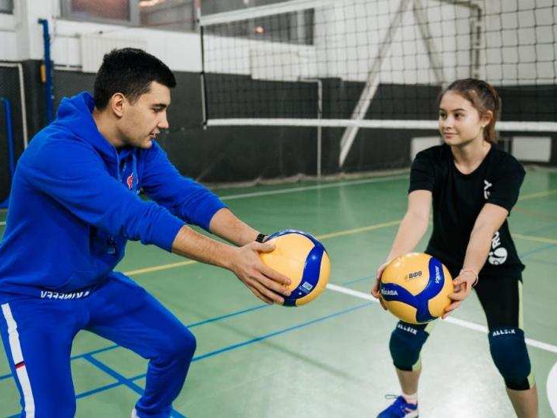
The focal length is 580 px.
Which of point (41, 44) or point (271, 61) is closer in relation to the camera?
point (41, 44)

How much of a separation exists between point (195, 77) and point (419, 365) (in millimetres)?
9303

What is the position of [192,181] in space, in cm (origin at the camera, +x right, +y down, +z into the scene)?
(-42, -13, 284)

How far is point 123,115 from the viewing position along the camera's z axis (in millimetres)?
2293

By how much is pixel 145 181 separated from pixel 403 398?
1.72 metres

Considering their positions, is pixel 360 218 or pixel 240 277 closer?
pixel 240 277

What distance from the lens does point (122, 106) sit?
2279mm

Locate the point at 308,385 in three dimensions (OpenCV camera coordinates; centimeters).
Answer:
(18, 104, 340)

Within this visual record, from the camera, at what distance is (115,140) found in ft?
7.78

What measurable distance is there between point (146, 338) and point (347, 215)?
6460mm

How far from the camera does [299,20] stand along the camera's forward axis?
12.9 meters

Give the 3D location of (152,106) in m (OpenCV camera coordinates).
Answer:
(-0.50, -0.41, 2.30)

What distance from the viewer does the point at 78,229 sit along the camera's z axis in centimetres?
225

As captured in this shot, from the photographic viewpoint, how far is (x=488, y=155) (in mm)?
2751

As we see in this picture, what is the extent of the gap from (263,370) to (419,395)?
0.94 metres

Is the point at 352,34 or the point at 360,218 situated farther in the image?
the point at 352,34

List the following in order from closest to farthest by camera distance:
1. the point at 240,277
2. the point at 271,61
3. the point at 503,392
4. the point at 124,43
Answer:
1. the point at 240,277
2. the point at 503,392
3. the point at 124,43
4. the point at 271,61

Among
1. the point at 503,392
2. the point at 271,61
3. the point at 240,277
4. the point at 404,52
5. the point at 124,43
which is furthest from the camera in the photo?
the point at 404,52

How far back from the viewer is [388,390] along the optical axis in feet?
11.0

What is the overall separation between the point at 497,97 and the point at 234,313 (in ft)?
8.87

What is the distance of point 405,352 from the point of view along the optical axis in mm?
2825

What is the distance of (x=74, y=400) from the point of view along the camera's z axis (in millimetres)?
2199

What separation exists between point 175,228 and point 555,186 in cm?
1148
